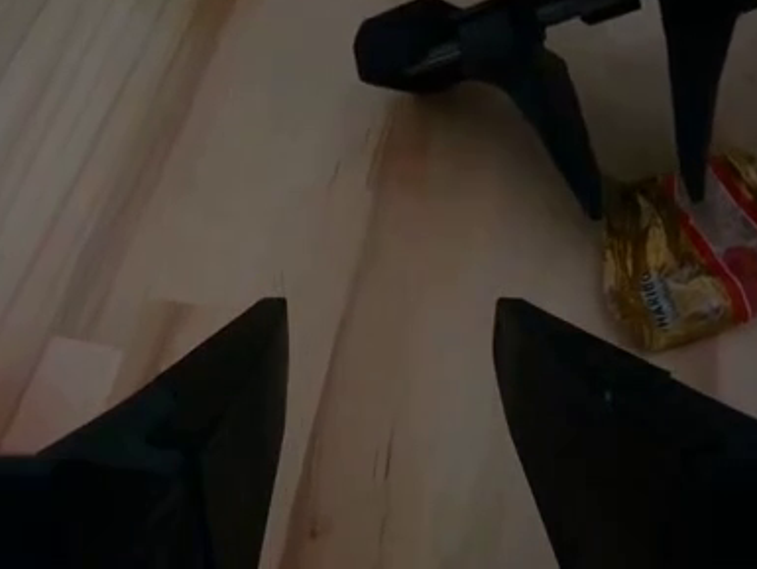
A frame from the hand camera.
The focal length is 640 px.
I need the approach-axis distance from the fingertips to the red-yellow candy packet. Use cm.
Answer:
11.6
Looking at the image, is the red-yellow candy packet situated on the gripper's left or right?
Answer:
right
